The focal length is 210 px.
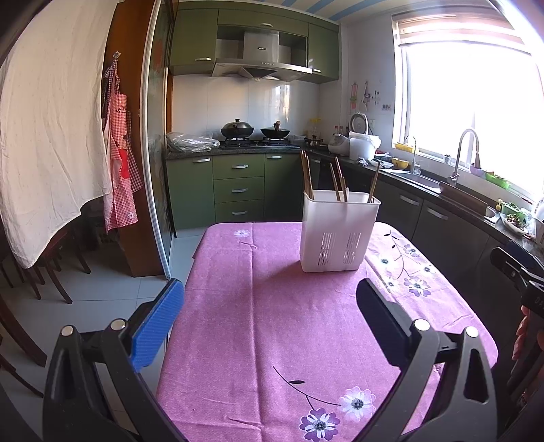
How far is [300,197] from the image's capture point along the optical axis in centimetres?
210.7

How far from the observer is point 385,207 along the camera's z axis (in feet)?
3.58

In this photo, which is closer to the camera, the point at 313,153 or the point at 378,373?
the point at 378,373

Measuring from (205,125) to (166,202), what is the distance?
3.069ft

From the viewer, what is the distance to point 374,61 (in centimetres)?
137.1

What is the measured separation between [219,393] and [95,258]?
2002mm

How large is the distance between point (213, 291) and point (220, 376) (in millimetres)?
168

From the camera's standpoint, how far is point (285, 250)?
493 mm

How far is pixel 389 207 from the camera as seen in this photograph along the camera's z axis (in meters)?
1.06

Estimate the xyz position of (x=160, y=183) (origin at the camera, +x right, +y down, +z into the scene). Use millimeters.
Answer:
(-852, -308, 1463)

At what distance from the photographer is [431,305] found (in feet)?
1.00

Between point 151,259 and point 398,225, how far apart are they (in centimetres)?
158.4

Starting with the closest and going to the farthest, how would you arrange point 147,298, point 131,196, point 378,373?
point 378,373 → point 131,196 → point 147,298

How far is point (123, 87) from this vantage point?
0.78 metres

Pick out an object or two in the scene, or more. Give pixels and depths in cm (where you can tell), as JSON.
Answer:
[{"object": "white slotted utensil holder", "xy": [338, 231], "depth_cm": 37.3}, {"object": "purple flowered tablecloth", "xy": [272, 326], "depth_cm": 29.7}, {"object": "white cloth", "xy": [51, 135]}]

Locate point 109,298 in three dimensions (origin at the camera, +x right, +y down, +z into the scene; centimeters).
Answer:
(-113.0, 53.1, 108.4)

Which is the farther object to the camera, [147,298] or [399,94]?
[399,94]

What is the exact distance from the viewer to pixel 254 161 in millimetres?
1801
